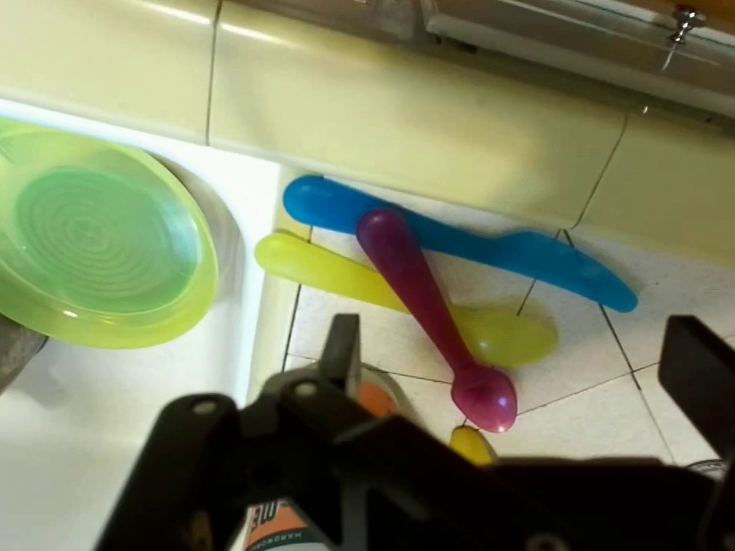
I want to know how far the blue plastic knife near [461, 238] is from the camera. Answer in mm.
Roughly 249 millimetres.
Depth comparison between the white sink near [140, 398] and the yellow-green spoon near [511, 336]: which is farther?
The white sink.
Does the camera see the magenta spoon near [419, 294] from a shorter distance than the spot at pixel [596, 448]? True or false?
True.
